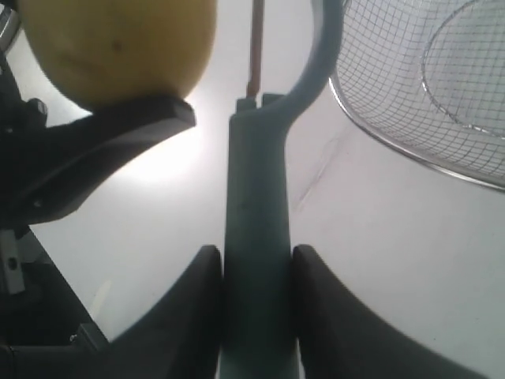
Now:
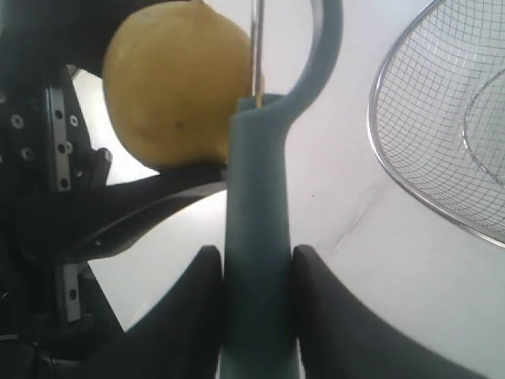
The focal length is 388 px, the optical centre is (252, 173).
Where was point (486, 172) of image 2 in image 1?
[445, 113]
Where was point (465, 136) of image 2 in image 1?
[423, 79]
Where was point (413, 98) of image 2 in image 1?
[371, 42]
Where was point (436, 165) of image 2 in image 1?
[397, 109]
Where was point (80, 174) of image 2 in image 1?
[10, 130]
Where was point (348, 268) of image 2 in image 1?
[315, 221]
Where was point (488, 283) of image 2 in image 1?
[451, 222]
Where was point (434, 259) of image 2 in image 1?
[398, 203]
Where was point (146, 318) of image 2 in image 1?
on the gripper
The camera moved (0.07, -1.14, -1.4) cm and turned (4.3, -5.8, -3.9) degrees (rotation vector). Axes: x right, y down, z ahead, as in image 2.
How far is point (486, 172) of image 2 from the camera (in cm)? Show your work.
Same point in image 1: (445, 113)
Lens distortion: small
Without the rotation = (445, 113) rotated by (-4.3, 5.8, 3.9) degrees = (498, 155)
Disparity in y = 155 - 172 = -17 px
Pixels from centre = 155 - 173 = -18 px
Depth = (focal length · move down - pixels from centre · move ahead) / disparity = (388 · (-1.14) - (-18) · (-1.4)) / (-17) = (-442.32 - 25.2) / (-17) = -467.52 / (-17) = 27.5 cm
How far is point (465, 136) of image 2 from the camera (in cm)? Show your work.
Same point in image 1: (423, 79)
Lens distortion: small
Without the rotation = (423, 79) rotated by (-4.3, 5.8, 3.9) degrees = (475, 119)
Disparity in y = 119 - 136 = -17 px
Pixels from centre = 119 - 173 = -54 px
Depth = (focal length · move down - pixels from centre · move ahead) / disparity = (388 · (-1.14) - (-54) · (-1.4)) / (-17) = (-442.32 - 75.6) / (-17) = -517.92 / (-17) = 30.5 cm
